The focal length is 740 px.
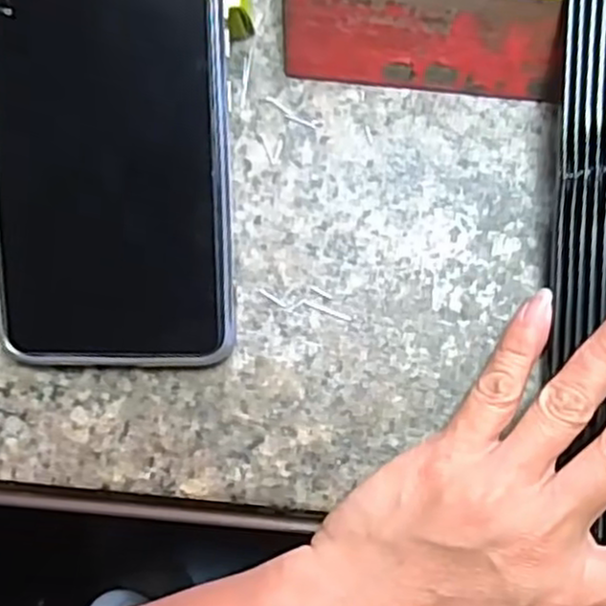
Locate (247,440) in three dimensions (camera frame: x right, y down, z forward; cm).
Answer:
(-1.8, 4.9, 26.1)

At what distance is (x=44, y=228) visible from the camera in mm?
262

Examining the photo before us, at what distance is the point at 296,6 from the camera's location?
26.4 centimetres

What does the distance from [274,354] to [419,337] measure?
5.2cm

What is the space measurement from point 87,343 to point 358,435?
0.095 meters

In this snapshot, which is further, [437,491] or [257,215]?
[257,215]

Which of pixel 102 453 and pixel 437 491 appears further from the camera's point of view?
pixel 102 453

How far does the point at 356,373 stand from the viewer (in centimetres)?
26.1

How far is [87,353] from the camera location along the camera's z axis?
264 mm

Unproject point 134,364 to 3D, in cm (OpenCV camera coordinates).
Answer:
(-5.5, 2.3, 26.4)

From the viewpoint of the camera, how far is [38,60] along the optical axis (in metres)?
0.261

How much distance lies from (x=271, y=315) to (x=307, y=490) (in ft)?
0.206

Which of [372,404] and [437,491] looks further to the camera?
[372,404]

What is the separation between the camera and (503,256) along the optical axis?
26.3 cm

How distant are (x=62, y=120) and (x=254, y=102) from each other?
0.062 m

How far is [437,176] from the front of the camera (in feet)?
0.884

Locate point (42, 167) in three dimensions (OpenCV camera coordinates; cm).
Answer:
(-8.0, -4.1, 26.3)

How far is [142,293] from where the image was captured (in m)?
0.260

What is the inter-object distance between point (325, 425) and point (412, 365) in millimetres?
38

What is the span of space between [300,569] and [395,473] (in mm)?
44

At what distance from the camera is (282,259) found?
0.885 feet
